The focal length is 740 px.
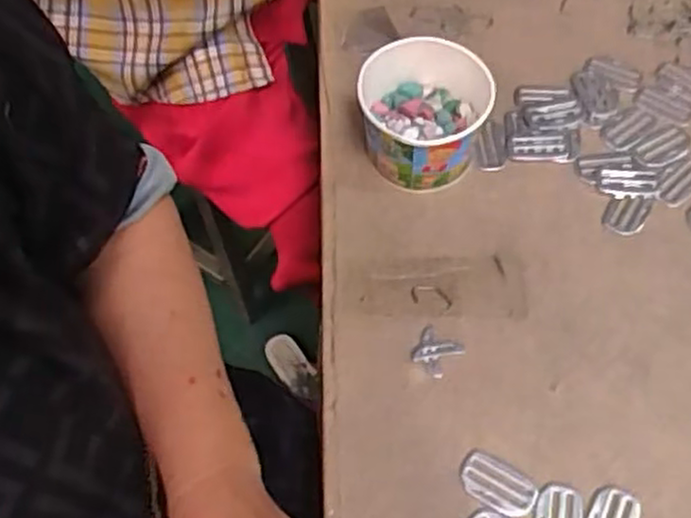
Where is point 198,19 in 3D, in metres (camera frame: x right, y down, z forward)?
(-0.141, -0.231, 0.709)

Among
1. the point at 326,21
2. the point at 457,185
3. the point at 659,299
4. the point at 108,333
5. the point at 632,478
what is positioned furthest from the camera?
the point at 326,21

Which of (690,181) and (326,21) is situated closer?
(690,181)

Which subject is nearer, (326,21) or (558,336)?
(558,336)

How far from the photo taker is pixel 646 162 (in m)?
0.561

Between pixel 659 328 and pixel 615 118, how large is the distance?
0.588 feet

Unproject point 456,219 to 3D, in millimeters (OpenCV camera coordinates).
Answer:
(82, -29, 548)

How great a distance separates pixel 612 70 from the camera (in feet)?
1.983

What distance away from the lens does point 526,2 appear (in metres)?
0.651

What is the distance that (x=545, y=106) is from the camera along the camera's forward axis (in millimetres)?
588

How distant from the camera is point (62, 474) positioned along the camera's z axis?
0.315m

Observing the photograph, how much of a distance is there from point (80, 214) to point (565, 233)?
349 mm

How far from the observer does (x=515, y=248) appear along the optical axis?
1.745 ft

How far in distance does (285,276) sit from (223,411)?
17.24 inches

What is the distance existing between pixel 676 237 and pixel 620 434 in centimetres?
15.6

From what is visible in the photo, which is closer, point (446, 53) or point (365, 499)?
point (365, 499)

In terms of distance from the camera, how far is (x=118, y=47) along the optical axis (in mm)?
739

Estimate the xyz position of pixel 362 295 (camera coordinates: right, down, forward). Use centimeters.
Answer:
(1.2, 2.5, 51.9)

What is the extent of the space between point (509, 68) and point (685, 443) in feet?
1.041

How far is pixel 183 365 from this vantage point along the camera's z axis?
0.385 meters

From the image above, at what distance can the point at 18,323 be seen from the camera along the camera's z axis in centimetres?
26.6

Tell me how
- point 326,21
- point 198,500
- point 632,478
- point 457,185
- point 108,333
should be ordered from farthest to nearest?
point 326,21
point 457,185
point 632,478
point 108,333
point 198,500

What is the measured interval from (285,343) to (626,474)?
0.927 m
